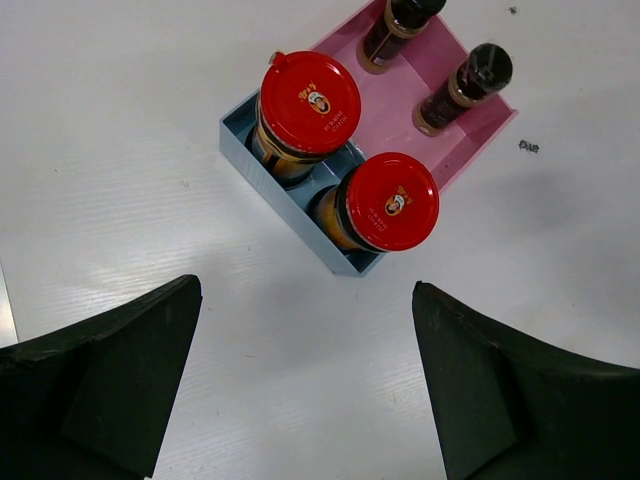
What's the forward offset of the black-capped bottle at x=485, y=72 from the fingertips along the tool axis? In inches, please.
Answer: 9.1
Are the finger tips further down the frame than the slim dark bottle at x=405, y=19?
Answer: yes
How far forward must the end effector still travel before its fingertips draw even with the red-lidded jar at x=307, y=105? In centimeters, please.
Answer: 13.9
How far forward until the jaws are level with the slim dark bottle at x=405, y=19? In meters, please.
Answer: 0.270
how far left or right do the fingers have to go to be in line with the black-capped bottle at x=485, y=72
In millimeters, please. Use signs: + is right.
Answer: 140
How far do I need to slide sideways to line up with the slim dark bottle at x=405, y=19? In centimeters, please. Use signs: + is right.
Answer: 7.5
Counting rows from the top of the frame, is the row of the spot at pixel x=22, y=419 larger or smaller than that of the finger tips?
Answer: larger
